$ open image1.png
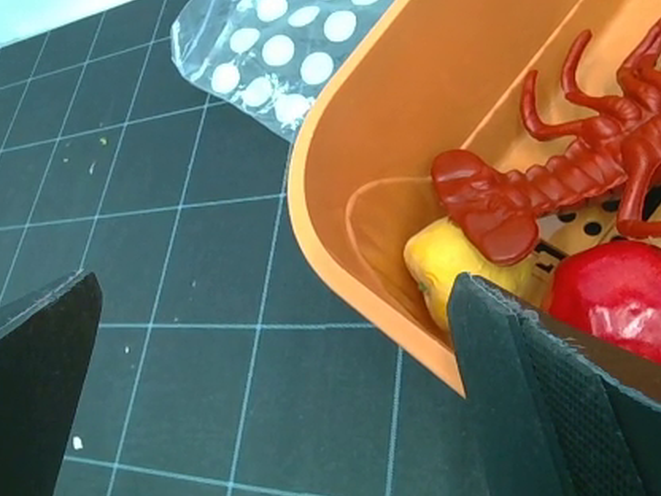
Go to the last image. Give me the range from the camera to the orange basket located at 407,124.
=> 32.5 centimetres or so.
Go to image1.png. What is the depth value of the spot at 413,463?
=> I'd estimate 37.0 centimetres.
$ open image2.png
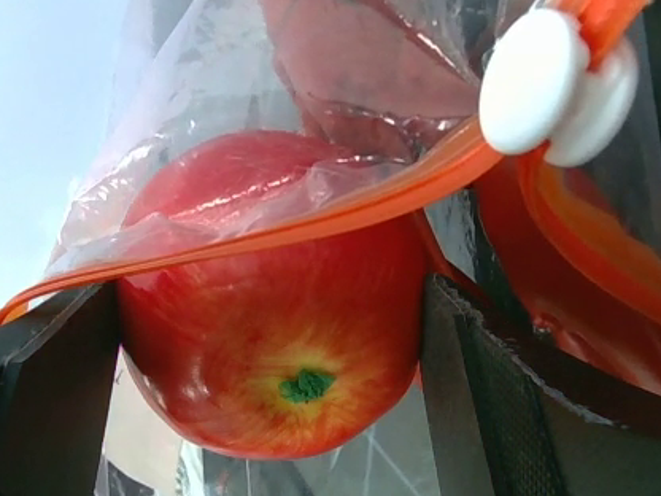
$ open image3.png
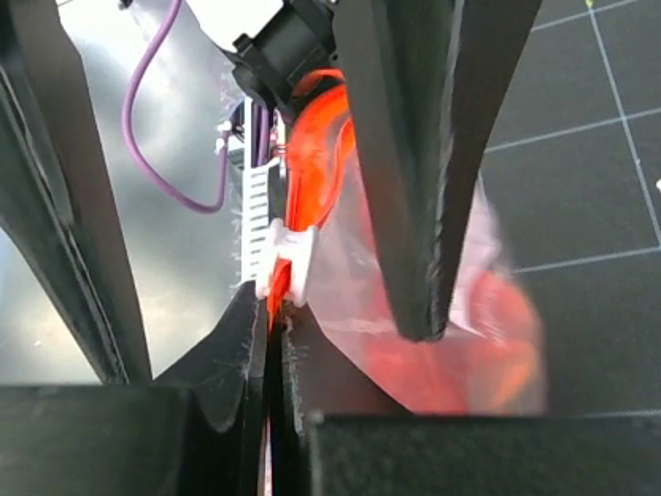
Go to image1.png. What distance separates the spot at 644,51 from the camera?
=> About 36.0 centimetres.
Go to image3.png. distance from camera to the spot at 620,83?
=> It's roughly 48.3 centimetres from the lens.
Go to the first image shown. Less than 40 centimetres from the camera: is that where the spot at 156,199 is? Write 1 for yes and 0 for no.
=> 0
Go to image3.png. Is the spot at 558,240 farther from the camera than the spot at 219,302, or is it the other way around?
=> The spot at 219,302, by depth.
